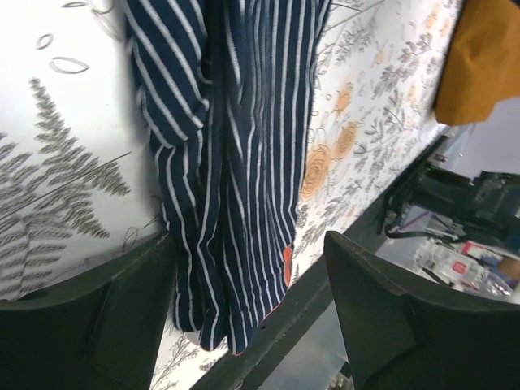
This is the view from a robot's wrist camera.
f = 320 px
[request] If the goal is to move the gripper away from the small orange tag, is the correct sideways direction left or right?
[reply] Left
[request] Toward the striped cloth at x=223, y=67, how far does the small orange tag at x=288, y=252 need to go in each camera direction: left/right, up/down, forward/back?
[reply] 1.2 inches to the left, 3.1 inches up and 3.1 inches back
